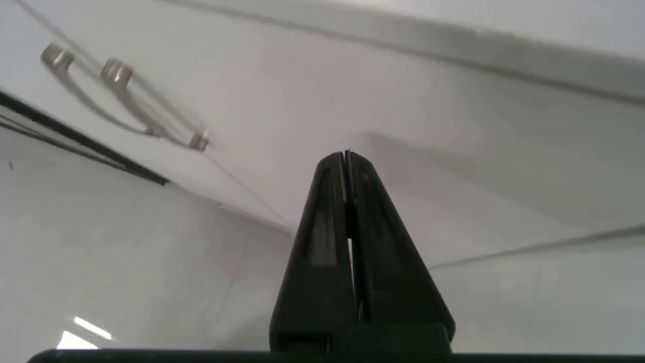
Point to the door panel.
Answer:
(423, 111)

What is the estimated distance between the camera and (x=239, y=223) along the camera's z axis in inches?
36.76

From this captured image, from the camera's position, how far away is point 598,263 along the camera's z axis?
770 mm

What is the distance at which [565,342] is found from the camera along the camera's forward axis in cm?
74.6

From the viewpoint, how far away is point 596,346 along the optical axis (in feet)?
2.416

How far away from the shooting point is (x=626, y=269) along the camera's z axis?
752 mm

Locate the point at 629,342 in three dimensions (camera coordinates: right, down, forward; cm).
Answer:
(68.5, 35.8, 72.6)

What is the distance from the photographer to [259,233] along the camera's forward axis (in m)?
0.916

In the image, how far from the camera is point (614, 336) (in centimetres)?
73.5

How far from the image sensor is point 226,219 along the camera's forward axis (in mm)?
943
